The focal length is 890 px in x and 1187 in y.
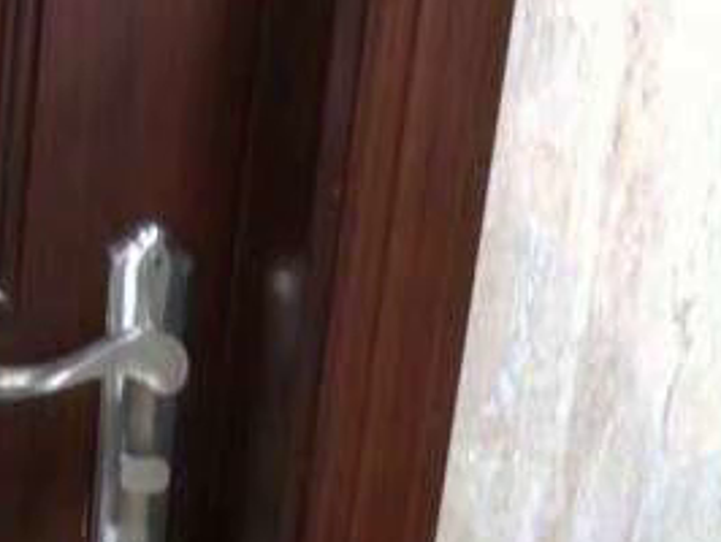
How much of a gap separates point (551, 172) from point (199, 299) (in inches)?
7.63

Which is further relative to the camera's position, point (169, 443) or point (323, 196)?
point (169, 443)

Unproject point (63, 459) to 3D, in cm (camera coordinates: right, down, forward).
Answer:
(-16.3, 7.7, 46.1)

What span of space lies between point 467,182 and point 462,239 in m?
0.020

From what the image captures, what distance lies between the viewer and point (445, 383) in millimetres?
442

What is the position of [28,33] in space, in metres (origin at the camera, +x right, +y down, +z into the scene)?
(-0.167, -0.089, 0.436)

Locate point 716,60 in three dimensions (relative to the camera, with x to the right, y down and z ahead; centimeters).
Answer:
(18.9, -8.2, 52.0)

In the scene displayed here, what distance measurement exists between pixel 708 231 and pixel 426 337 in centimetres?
19.2

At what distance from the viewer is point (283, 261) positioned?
0.450 metres

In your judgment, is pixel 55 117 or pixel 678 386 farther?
pixel 678 386

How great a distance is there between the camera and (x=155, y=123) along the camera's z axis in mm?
466

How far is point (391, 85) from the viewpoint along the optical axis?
16.36 inches

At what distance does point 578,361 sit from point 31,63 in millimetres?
315

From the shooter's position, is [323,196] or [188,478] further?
[188,478]

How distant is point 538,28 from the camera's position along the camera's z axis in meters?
0.476

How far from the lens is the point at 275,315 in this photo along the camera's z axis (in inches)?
17.73

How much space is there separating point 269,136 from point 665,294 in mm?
233

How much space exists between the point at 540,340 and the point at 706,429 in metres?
0.124

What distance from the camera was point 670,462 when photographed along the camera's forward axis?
53.6cm

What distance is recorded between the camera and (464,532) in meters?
0.487

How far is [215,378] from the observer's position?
0.485 meters
